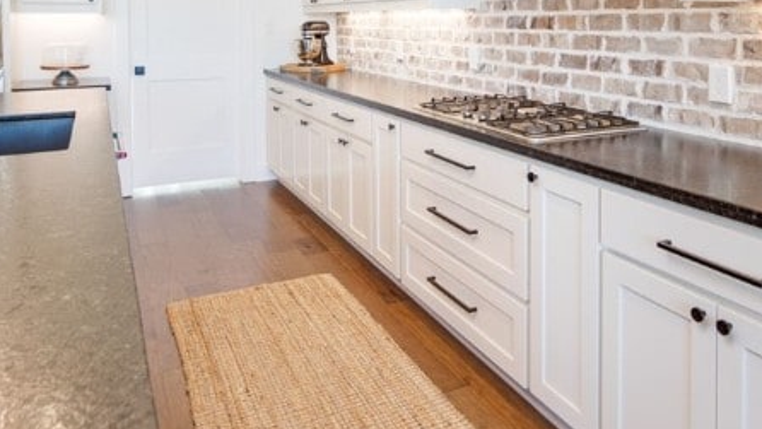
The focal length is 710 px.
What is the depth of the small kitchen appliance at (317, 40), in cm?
545.7
